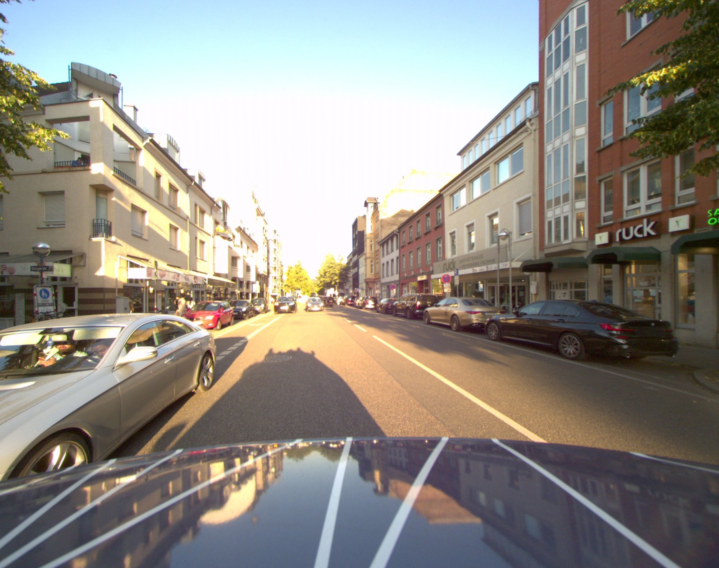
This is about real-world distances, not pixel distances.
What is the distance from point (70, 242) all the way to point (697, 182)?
19776 mm

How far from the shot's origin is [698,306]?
8074 mm

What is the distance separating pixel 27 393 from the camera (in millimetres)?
2410

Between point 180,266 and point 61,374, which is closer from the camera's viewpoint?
point 61,374

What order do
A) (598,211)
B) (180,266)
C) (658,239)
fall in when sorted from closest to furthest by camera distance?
1. (658,239)
2. (598,211)
3. (180,266)

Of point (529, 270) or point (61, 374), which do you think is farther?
point (529, 270)

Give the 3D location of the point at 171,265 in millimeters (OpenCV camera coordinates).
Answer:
(-12541, -1237, 18520)

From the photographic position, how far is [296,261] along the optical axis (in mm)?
66291

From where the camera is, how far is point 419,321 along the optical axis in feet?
60.5

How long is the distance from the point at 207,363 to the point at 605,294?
43.3 ft

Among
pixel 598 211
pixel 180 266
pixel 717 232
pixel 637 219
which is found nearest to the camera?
pixel 717 232

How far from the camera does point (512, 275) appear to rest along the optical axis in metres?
12.8

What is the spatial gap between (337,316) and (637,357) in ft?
58.8

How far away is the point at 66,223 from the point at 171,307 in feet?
26.8

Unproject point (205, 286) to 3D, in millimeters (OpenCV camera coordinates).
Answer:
(-13903, 285, 25074)

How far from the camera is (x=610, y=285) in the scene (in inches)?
436

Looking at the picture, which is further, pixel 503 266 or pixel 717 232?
pixel 503 266

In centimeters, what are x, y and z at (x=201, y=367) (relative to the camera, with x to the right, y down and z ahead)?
(-259, 137, 448)

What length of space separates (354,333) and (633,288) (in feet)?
35.0

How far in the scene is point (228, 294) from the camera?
3179 cm

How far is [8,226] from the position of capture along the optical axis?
1284 centimetres

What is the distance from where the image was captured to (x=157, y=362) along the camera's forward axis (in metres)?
3.36

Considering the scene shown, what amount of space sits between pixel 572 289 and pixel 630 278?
2.23 m
